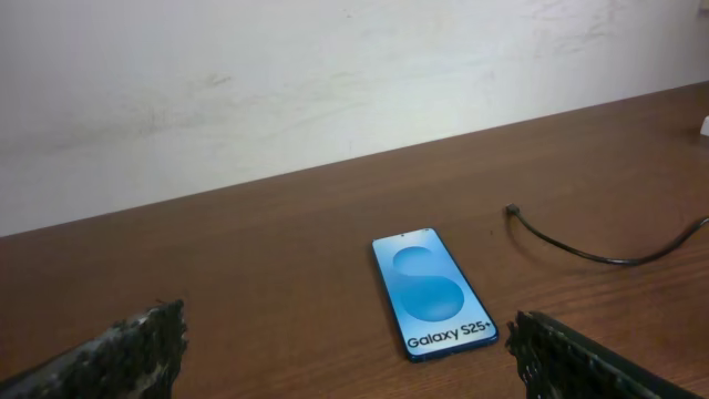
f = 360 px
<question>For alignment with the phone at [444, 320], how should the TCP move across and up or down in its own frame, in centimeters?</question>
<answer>It's 7.5 centimeters right and 15.1 centimeters down in the gripper's frame.</answer>
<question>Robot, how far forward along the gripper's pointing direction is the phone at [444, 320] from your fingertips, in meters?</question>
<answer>0.155 meters more.</answer>
